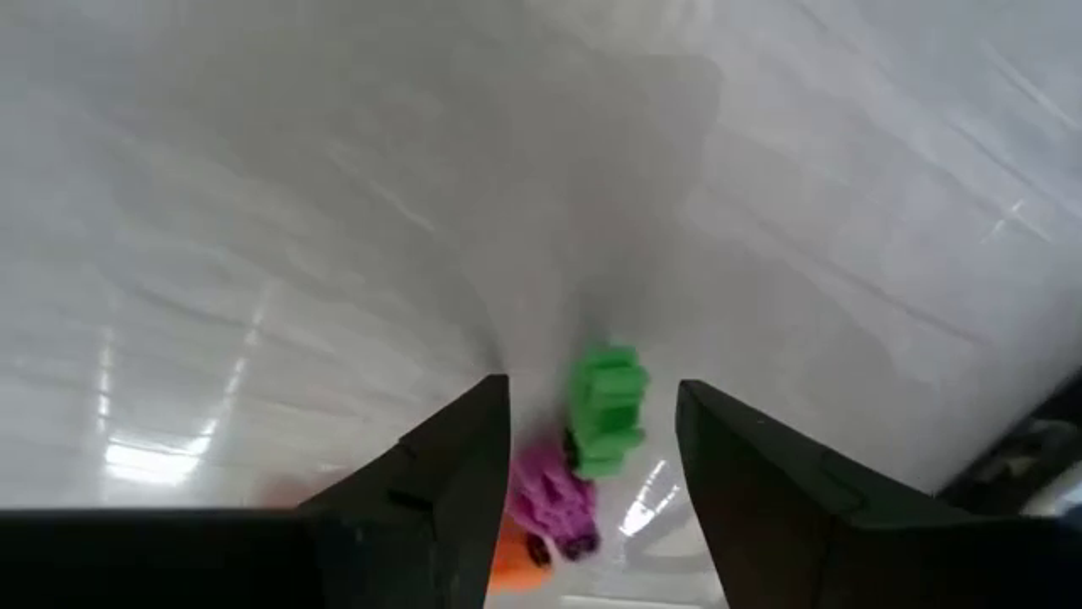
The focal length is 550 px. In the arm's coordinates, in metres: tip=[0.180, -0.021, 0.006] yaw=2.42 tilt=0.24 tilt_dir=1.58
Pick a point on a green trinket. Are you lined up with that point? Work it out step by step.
Green trinket: at (607, 406)
Going straight down, the gripper lands at: (596, 400)
Offset right in the picture ≈ 0.002 m
Offset up in the picture ≈ -0.001 m
Picture right, in the arm's axes = (cos(yaw), sin(yaw)) = (cos(2.42), sin(2.42)) = (-0.751, 0.661)
Picture up, in the arm's axes = (-sin(yaw), cos(yaw)) = (-0.661, -0.751)
Move = offset right × picture right + offset up × picture up = 0.002 × (-0.751, 0.661) + (-0.001) × (-0.661, -0.751) = (-0.001, 0.002) m
Target = tip + move = (0.180, -0.021) + (-0.001, 0.002) = (0.179, -0.019) m
Length of the move = √((-0.001)² + 0.002²) = 0.002 m
Lined up (within 0.02 m)? 0.002 < 0.02, so yes
